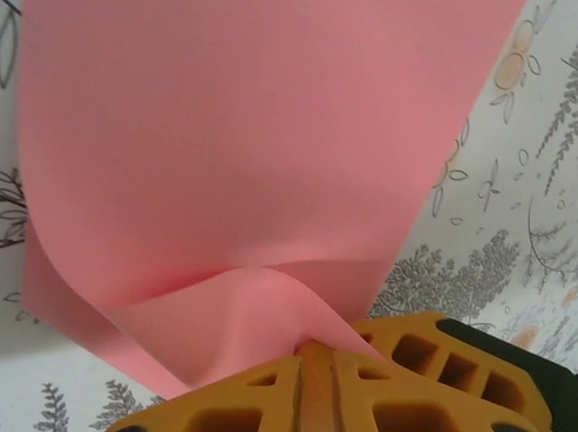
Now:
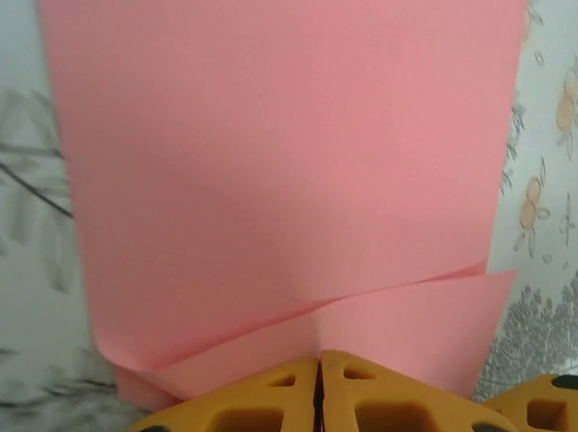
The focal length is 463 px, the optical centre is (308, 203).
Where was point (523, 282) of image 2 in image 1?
[419, 241]
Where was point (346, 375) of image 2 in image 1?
on the gripper
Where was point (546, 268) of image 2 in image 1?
[453, 230]
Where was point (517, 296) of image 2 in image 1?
[409, 253]
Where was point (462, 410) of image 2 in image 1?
on the gripper
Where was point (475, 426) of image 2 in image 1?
on the gripper
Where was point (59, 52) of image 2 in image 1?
out of view
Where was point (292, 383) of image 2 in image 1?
on the gripper
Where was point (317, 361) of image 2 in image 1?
on the gripper
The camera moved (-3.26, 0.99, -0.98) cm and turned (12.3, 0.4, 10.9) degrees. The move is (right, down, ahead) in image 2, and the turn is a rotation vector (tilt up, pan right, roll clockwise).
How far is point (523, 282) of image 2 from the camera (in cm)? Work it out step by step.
Match in image 1: (419, 241)
Lens distortion: small
With the camera's turn undone = (419, 241) rotated by (-12.3, -0.4, -10.9) degrees = (435, 321)
Disparity in x = 435 − 523 = -88 px
Pixels from centre = 435 − 308 = 127 px
Depth = (focal length × move right − pixels from centre × move ahead) ÷ disparity = (463 × (-3.26) − 127 × (-0.98)) ÷ (-88) = (-1509.38 − (-124.46)) ÷ (-88) = -1384.92 ÷ (-88) = 15.7 cm
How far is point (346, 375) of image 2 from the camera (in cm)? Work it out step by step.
Match in image 1: it moves with the camera, so can't triangulate
Depth by eye ≈ 8.2 cm
